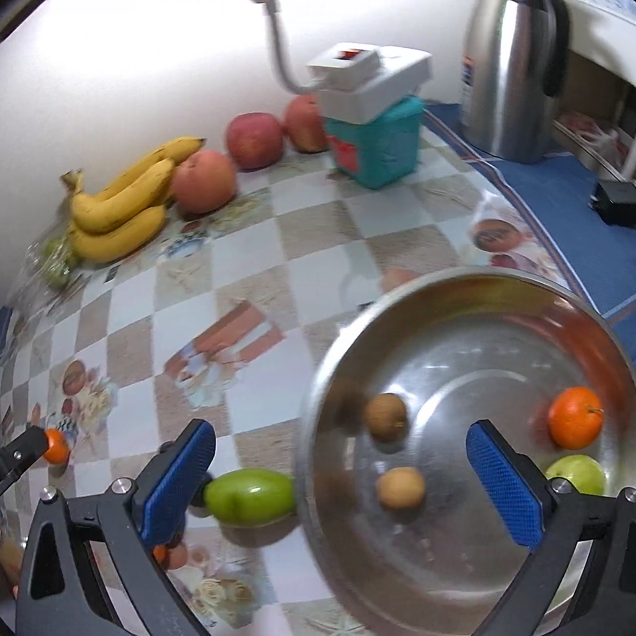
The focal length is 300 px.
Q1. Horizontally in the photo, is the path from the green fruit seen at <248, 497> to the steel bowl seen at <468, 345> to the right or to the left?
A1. Right.

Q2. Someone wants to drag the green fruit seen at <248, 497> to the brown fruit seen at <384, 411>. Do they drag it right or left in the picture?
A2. Right.

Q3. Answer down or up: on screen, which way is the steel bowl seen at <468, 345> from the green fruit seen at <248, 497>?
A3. Up.

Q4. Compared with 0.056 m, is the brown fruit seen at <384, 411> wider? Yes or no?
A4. No.

